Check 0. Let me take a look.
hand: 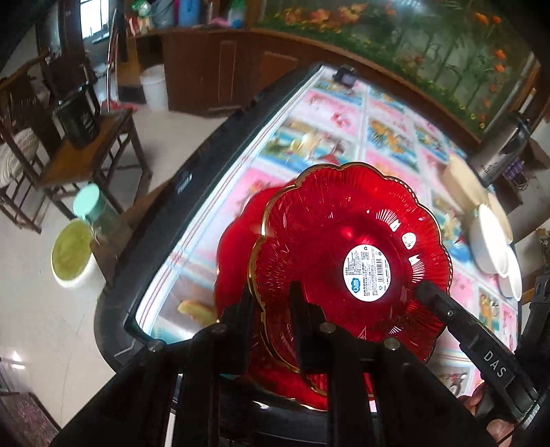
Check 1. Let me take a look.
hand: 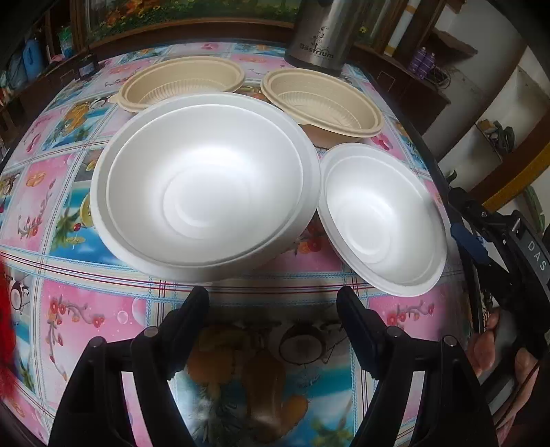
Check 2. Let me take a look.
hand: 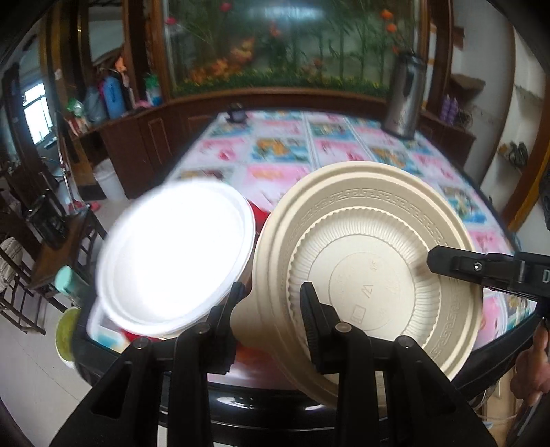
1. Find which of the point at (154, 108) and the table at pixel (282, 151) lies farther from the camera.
That would be the point at (154, 108).
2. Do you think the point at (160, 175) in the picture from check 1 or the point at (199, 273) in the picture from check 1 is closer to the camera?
The point at (199, 273) in the picture from check 1 is nearer.
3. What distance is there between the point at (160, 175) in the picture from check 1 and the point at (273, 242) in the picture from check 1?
Best guess: 4.3 inches.
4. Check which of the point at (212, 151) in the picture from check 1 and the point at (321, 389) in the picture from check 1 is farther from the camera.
The point at (212, 151) in the picture from check 1.
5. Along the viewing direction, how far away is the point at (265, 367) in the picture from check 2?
I'd say 6.6 inches.
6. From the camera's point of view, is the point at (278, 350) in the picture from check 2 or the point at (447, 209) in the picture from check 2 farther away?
The point at (447, 209) in the picture from check 2, I'd say.
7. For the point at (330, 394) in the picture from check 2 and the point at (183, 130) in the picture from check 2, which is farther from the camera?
The point at (183, 130) in the picture from check 2 is more distant.
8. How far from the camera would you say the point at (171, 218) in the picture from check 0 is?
7.8 inches, roughly.
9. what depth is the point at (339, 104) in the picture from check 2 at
Its depth is about 45.2 inches.
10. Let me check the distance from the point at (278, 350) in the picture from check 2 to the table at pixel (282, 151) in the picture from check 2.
My estimate is 17.0 inches.
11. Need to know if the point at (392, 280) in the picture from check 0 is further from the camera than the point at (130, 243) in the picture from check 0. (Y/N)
N.
